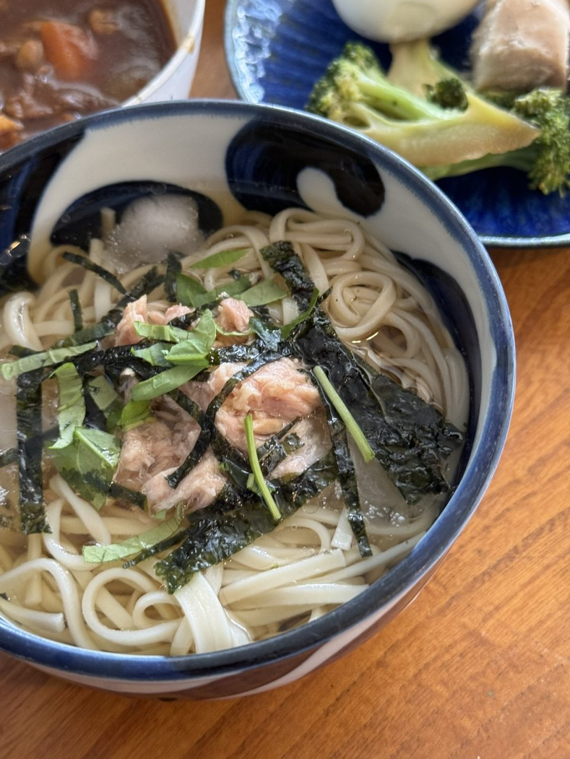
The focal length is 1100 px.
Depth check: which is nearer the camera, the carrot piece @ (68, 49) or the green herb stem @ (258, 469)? green herb stem
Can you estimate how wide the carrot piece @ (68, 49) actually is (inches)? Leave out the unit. 0.6
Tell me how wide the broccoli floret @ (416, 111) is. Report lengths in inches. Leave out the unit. 1.4
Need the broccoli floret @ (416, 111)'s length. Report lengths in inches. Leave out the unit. 2.8
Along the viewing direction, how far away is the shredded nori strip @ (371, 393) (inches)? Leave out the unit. 11.6
